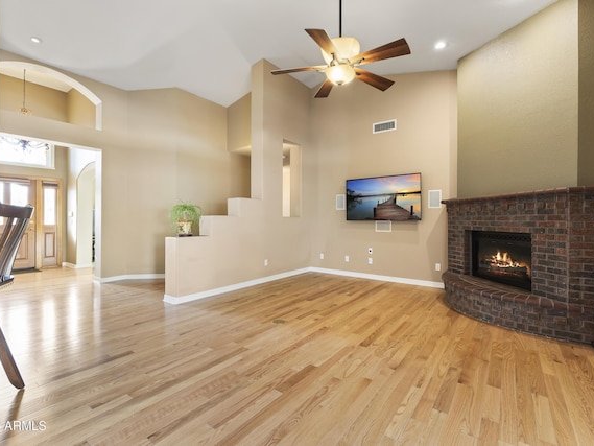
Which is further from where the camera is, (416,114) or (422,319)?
(416,114)

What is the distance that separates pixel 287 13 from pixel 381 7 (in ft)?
4.39

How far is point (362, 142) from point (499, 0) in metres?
2.82

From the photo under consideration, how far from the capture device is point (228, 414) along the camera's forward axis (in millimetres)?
1704

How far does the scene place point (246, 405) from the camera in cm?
178

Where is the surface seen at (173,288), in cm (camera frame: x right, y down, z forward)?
(-175, 94, 403)

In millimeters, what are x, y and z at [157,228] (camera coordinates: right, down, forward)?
(-2873, 108, 5837)

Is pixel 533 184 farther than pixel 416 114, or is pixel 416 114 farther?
pixel 416 114

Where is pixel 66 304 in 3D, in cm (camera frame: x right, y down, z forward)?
(-324, 115, 402)

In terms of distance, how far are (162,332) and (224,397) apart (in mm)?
1438

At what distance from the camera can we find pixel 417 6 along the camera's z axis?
140 inches

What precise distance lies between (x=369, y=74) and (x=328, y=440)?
11.3 ft

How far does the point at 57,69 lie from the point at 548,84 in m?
7.20

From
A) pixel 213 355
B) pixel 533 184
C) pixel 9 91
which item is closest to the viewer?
pixel 213 355

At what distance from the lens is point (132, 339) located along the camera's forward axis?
2788mm

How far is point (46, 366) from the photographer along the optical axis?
230 cm

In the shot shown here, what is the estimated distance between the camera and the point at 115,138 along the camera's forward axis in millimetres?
5491

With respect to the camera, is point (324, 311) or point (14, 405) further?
point (324, 311)

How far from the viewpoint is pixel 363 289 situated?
4.69 m

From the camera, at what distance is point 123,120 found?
18.5 feet

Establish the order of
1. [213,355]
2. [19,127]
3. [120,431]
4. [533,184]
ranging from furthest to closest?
[19,127], [533,184], [213,355], [120,431]

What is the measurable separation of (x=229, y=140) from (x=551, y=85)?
5892mm

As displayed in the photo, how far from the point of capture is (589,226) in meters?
2.59
